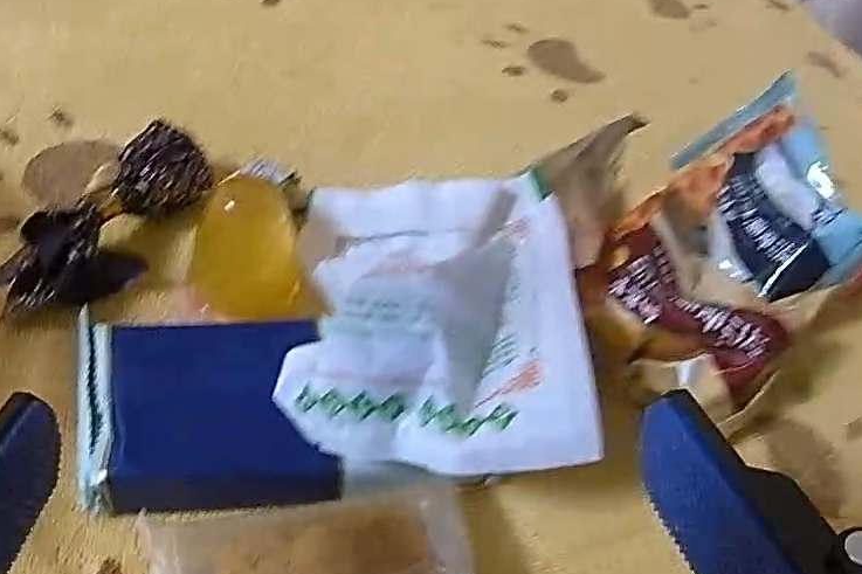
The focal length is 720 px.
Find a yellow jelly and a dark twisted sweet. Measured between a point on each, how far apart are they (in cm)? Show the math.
Yellow jelly: pixel (248, 246), depth ≈ 20.6 cm
Dark twisted sweet: pixel (71, 258), depth ≈ 20.7 cm
Gap across the image ≈ 5.5 cm
Depth gap = 20.7 − 20.6 = 0.1 cm
Distance = √(gap across the image² + depth gap²) = √(5.5² + 0.1²) = 5.5 cm
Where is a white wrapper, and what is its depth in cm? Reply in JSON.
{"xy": [447, 345], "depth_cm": 15.9}
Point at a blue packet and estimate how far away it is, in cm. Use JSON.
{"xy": [201, 415], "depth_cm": 17.9}
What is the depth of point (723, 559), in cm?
7.7
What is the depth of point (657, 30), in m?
0.408
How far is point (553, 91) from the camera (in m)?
0.340
